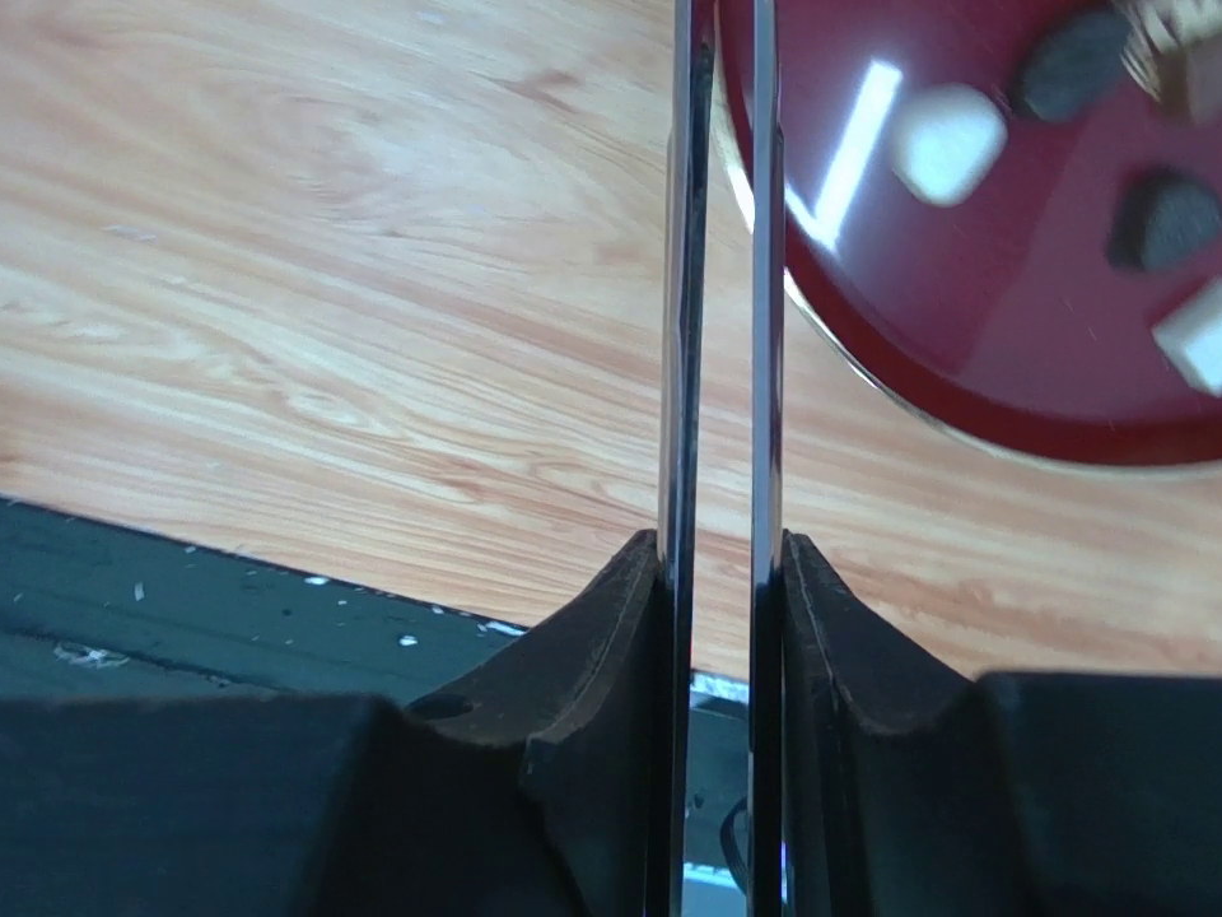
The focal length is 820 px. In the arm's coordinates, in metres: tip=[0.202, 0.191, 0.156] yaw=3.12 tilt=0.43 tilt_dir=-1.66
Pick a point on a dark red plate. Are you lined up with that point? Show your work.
Dark red plate: pixel (1062, 363)
Going straight down, the gripper lands at: (707, 321)
Offset right in the picture ≈ 0.124 m
Offset up in the picture ≈ -0.017 m
Picture right, in the arm's axes = (cos(yaw), sin(yaw)) = (cos(3.12), sin(3.12)) = (-1.000, 0.022)
Picture up, in the arm's axes = (-sin(yaw), cos(yaw)) = (-0.022, -1.000)
Move = offset right · picture right + offset up · picture up = 0.124 · (-1.000, 0.022) + (-0.017) · (-0.022, -1.000) = (-0.124, 0.020) m
New position = tip + move = (0.202, 0.191) + (-0.124, 0.020) = (0.078, 0.211) m
Distance to move = √((-0.124)² + 0.020²) = 0.126 m
Lined up (within 0.02 m)? 0.126 ≥ 0.02, so no
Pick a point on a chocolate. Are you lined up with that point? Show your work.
Chocolate: pixel (1167, 215)
Going straight down, the gripper lands at: (707, 321)
Offset right in the picture ≈ 0.139 m
Offset up in the picture ≈ 0.036 m
Picture right, in the arm's axes = (cos(yaw), sin(yaw)) = (cos(3.12), sin(3.12)) = (-1.000, 0.022)
Picture up, in the arm's axes = (-sin(yaw), cos(yaw)) = (-0.022, -1.000)
Move = offset right · picture right + offset up · picture up = 0.139 · (-1.000, 0.022) + 0.036 · (-0.022, -1.000) = (-0.140, -0.033) m
New position = tip + move = (0.202, 0.191) + (-0.140, -0.033) = (0.062, 0.158) m
Distance to move = √((-0.140)² + (-0.033)²) = 0.144 m
Lined up (within 0.02 m)? 0.144 ≥ 0.02, so no
